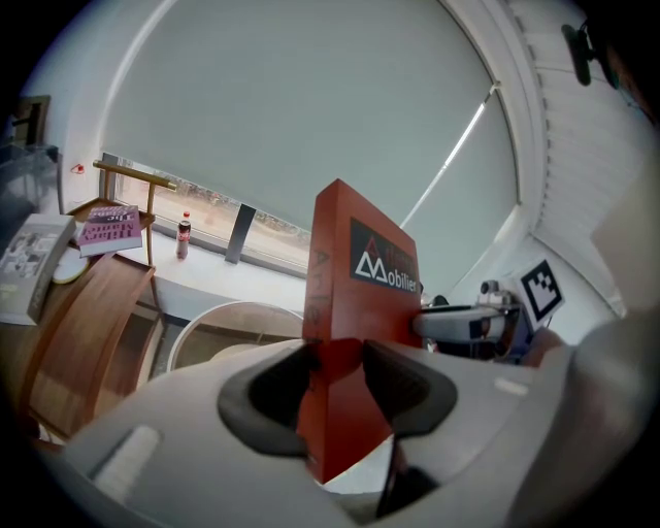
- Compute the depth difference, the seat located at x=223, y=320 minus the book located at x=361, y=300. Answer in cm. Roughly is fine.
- 39 centimetres
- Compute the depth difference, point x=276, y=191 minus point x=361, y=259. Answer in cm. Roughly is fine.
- 51 centimetres
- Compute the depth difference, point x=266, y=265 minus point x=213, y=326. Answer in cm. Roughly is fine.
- 47 centimetres
